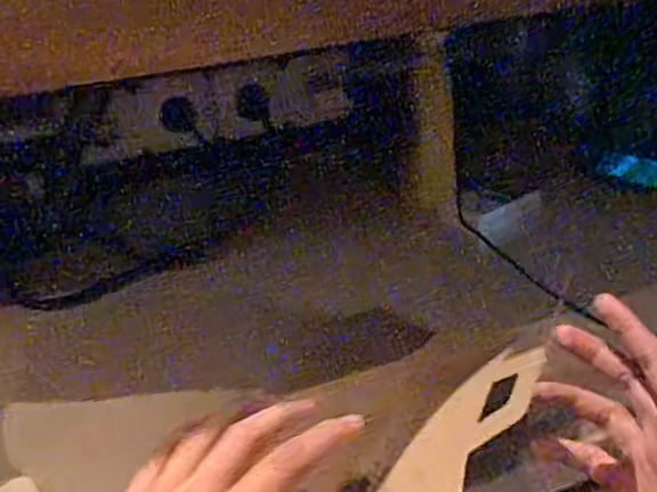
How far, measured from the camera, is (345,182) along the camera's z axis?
68.8 centimetres

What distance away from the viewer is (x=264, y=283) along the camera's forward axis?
70.9 centimetres

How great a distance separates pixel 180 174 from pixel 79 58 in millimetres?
147

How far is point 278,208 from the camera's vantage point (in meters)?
0.707

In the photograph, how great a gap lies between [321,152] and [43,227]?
285mm

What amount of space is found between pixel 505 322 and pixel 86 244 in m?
0.419

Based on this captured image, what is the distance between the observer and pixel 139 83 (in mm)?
676

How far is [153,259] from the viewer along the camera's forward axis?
0.696 meters

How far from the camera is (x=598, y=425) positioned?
395 mm

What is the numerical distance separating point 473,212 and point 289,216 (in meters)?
0.194

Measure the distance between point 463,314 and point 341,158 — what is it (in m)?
0.199

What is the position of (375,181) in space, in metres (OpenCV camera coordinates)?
(0.048, -0.065, 0.677)

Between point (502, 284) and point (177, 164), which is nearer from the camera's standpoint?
point (502, 284)

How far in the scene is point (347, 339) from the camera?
688mm

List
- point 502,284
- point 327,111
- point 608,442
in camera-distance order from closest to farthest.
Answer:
point 608,442 → point 502,284 → point 327,111

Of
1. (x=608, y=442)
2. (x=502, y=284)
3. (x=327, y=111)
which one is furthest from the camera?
(x=327, y=111)

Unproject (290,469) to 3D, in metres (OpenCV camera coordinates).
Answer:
(-0.017, 0.097, 0.291)

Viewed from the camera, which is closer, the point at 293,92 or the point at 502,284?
the point at 502,284

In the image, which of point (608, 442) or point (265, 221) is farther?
point (265, 221)

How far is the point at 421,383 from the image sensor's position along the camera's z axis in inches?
25.24

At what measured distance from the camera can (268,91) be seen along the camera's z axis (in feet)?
2.258

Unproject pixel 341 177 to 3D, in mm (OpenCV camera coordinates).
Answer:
(13, -71, 687)

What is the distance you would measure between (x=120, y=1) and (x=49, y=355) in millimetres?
352
